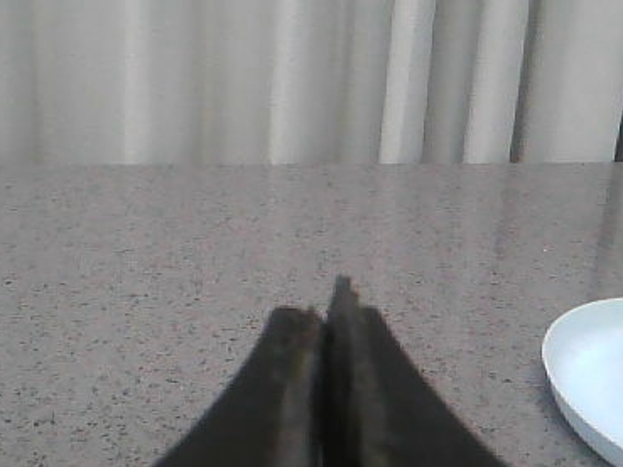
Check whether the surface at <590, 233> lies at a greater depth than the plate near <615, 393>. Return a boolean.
true
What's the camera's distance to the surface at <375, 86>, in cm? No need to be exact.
78 centimetres
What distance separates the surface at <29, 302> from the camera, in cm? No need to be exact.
51 centimetres
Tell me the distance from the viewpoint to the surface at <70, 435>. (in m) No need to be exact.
0.40 metres
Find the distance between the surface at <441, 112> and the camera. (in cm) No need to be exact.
80 centimetres
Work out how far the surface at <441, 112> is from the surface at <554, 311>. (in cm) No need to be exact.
32 centimetres
